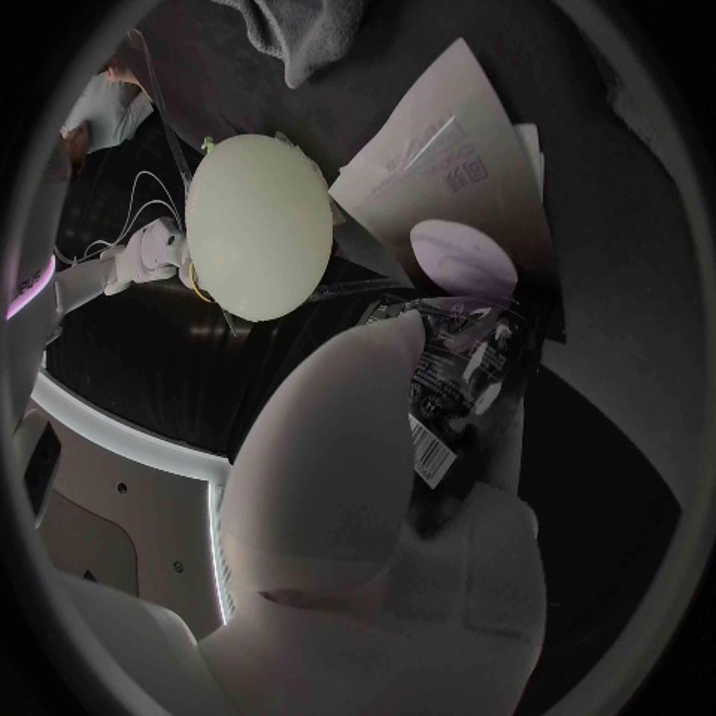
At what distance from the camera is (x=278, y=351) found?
1250mm

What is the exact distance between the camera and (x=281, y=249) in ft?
0.58

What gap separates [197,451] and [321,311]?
1390 mm

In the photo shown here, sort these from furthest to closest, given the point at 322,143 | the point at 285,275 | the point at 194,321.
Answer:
the point at 194,321 > the point at 285,275 > the point at 322,143

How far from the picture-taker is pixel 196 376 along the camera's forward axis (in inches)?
43.24

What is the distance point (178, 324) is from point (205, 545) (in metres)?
1.17

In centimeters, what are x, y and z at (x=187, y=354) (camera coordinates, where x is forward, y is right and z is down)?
(101.5, -109.0, -0.7)

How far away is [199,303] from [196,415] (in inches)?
27.01

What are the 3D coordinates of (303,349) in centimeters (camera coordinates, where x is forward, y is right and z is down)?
(108.9, -31.1, -2.6)

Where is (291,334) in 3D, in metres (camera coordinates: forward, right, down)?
(1.194, -0.417, -0.102)

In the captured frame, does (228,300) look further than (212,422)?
No

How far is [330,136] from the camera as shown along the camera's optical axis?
0.438 ft

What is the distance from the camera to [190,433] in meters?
1.20

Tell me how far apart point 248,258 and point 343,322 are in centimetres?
77.7

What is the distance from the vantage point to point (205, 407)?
3.965 feet

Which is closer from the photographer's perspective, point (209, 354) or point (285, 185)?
point (285, 185)

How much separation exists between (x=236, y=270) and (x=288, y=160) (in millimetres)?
99

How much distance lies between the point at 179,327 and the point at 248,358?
0.48 metres

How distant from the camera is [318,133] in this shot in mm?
137

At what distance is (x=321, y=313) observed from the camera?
1.07 m

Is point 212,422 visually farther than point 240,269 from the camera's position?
Yes

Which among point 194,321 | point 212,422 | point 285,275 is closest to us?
point 285,275

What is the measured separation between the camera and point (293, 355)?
3.743 feet
